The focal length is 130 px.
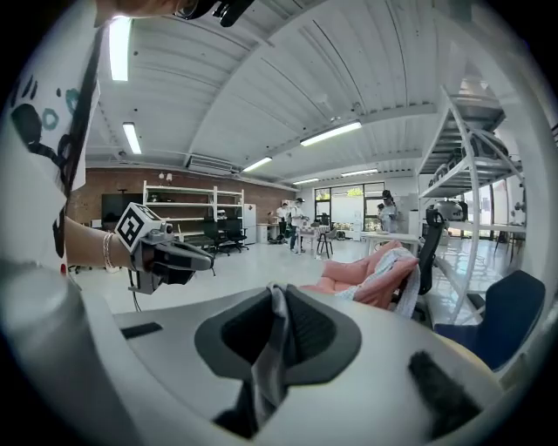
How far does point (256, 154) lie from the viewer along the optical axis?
143.08 inches

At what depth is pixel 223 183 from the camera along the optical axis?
4.44 meters

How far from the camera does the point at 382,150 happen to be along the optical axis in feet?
9.47

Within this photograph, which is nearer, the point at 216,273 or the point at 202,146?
the point at 216,273

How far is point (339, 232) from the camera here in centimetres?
551.3

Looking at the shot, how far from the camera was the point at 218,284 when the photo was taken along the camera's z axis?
6.154 feet

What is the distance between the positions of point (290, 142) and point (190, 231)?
3.81 metres

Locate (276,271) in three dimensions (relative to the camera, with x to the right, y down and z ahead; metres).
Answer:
(-0.113, 0.973, 2.484)

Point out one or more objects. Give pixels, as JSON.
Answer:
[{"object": "grey garment", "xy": [267, 366]}]

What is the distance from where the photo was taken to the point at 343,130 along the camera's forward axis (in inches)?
73.54

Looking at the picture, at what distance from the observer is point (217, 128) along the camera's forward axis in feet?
7.37

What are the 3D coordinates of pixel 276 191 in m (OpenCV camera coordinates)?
(-0.278, -1.494, 6.268)

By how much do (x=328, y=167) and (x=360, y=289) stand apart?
4.54 metres

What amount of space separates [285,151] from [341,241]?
4156mm

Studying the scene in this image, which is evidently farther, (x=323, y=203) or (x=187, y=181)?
(x=323, y=203)

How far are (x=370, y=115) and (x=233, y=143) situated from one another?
3.06 metres

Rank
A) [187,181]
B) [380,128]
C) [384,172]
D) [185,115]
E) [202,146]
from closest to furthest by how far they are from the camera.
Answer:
[185,115], [380,128], [202,146], [187,181], [384,172]

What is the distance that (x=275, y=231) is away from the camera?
5811mm
